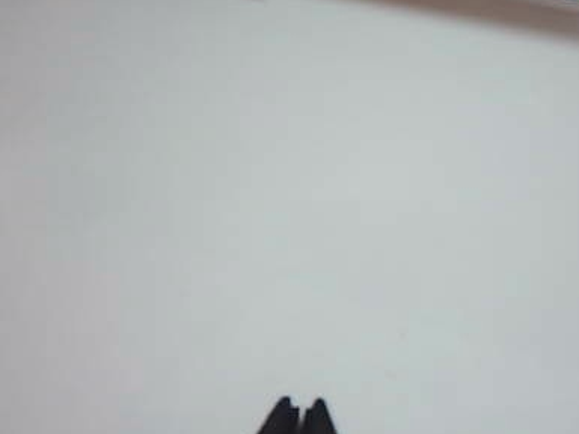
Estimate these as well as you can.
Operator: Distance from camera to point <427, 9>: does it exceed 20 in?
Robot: yep
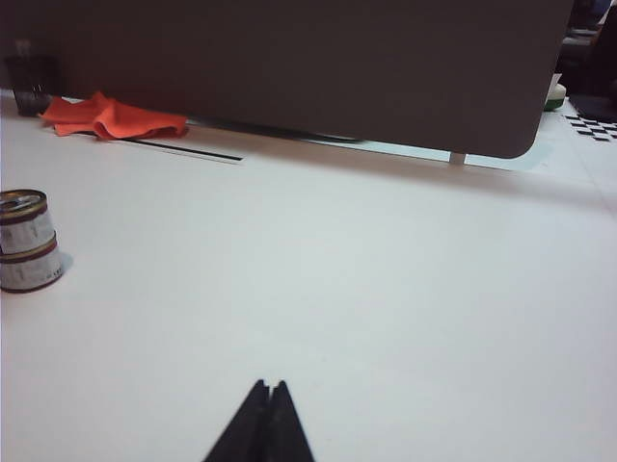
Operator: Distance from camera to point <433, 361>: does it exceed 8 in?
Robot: yep
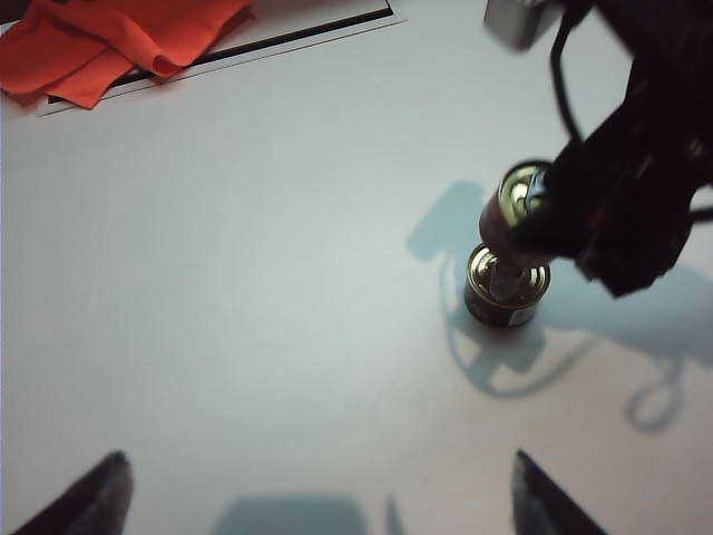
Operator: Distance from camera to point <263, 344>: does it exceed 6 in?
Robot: yep
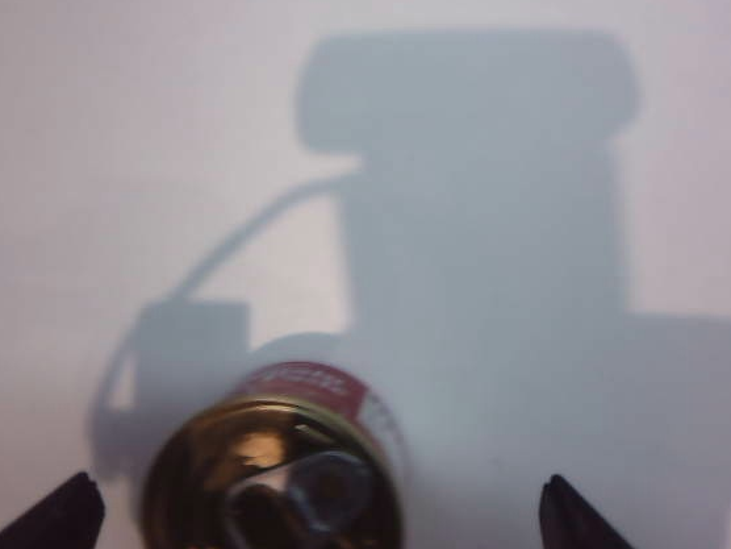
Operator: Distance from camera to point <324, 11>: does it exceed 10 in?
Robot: nope
